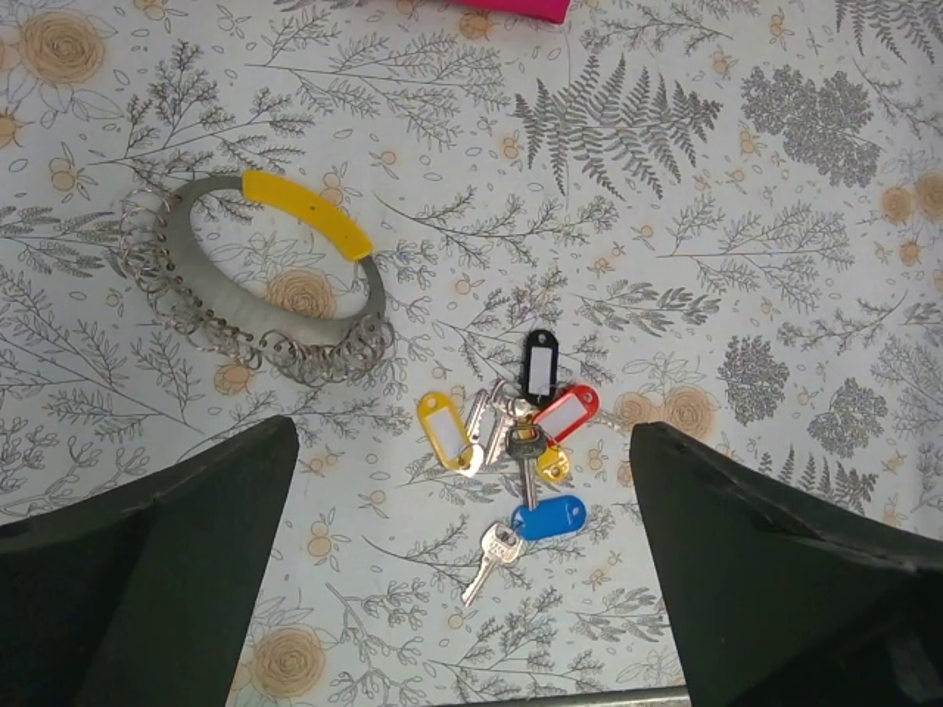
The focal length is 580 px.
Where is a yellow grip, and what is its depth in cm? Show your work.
Pixel: (263, 187)
Opposite edges: (244, 173), (370, 250)
Span in the image = sqrt((370 - 244)^2 + (250 - 173)^2) = 148 px
True span ≈ 8.1 cm
Depth = focal length * true span / span in the image = 580 * 8.1 / 148 = 31.7 cm
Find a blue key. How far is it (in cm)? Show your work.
Pixel: (557, 516)
Opposite edges: (513, 527), (585, 509)
Span in the image = sqrt((585 - 513)^2 + (527 - 509)^2) = 74 px
True span ≈ 4.8 cm
Depth = focal length * true span / span in the image = 580 * 4.8 / 74 = 37.6 cm
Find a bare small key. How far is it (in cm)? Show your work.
Pixel: (525, 438)
Opposite edges: (527, 423), (527, 507)
Span in the image = 507 - 423 = 84 px
True span ≈ 5.2 cm
Depth = focal length * true span / span in the image = 580 * 5.2 / 84 = 35.9 cm
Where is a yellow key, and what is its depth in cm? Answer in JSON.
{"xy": [551, 463], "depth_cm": 36.0}
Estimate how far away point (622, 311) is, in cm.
37.9
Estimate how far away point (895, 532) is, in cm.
7.8
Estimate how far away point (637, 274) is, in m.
0.384
